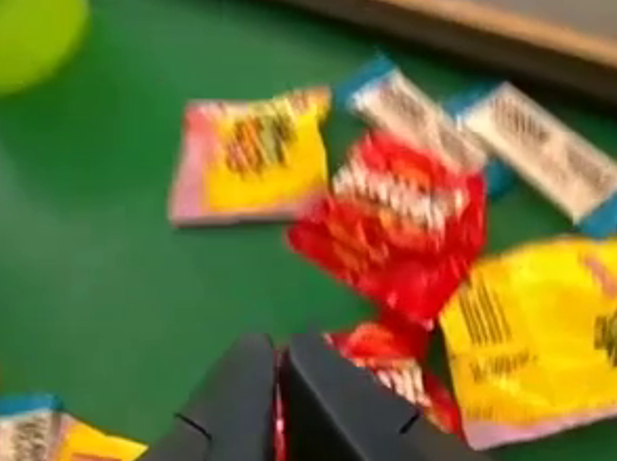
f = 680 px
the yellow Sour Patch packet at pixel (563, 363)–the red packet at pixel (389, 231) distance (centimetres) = 8.6
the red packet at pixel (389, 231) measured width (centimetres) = 7.2
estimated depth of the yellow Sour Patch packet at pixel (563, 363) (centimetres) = 25.4
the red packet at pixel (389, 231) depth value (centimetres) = 29.7
